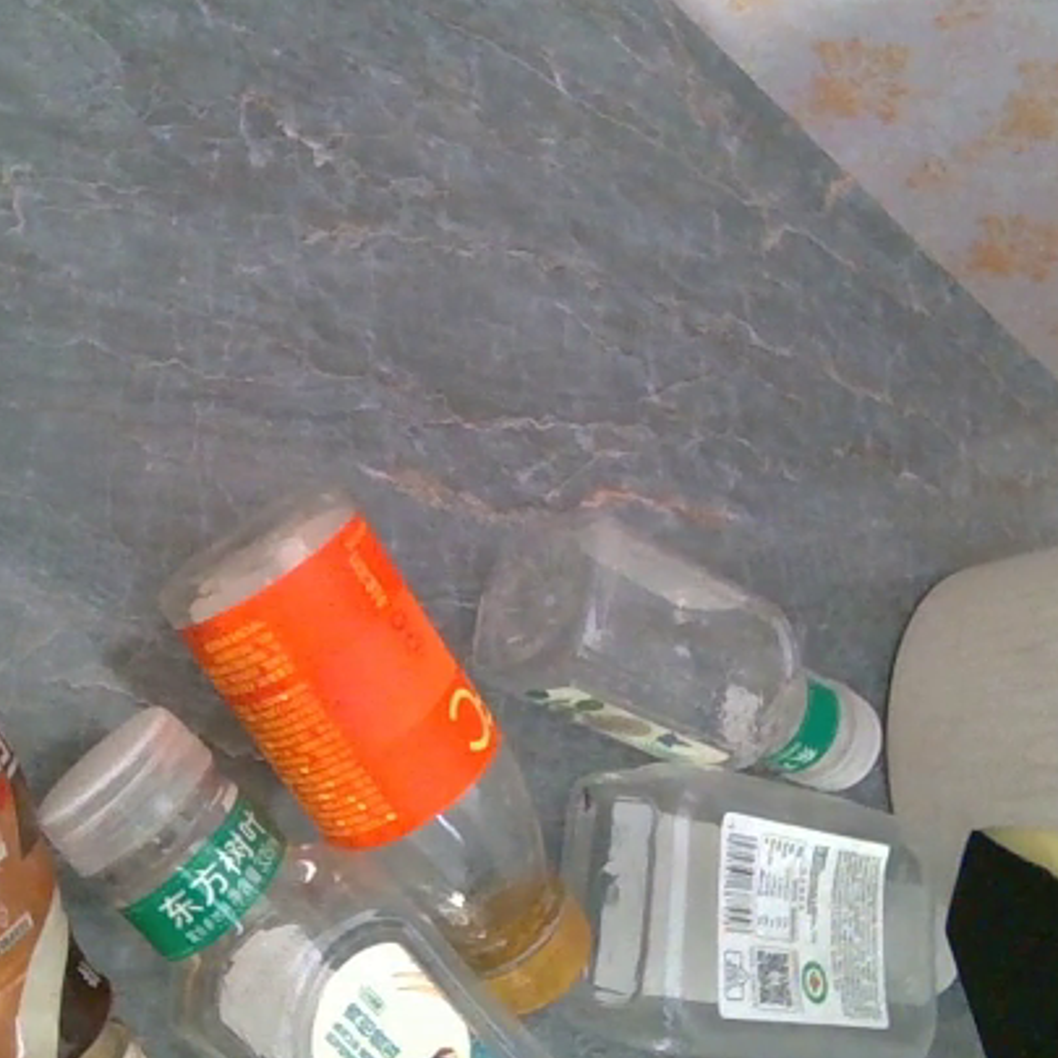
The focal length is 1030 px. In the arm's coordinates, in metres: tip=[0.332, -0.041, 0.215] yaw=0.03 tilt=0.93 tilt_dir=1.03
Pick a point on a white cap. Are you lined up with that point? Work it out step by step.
White cap: pixel (134, 782)
Spot straight below the gripper: (22, 845)
Error right in the picture ≈ 0.023 m
Error up in the picture ≈ 0.013 m
Picture right, in the arm's axes = (cos(yaw), sin(yaw)) = (cos(0.03), sin(0.03)) = (1.000, 0.030)
Picture up, in the arm's axes = (-sin(yaw), cos(yaw)) = (-0.030, 1.000)
Move = error right × picture right + error up × picture up = 0.023 × (1.000, 0.030) + 0.013 × (-0.030, 1.000) = (0.023, 0.014) m
Goal = tip + move = (0.332, -0.041) + (0.023, 0.014) = (0.355, -0.027) m
Length of the move = √(0.023² + 0.014²) = 0.027 m
Lined up (within 0.02 m)? 0.027 ≥ 0.02, so no
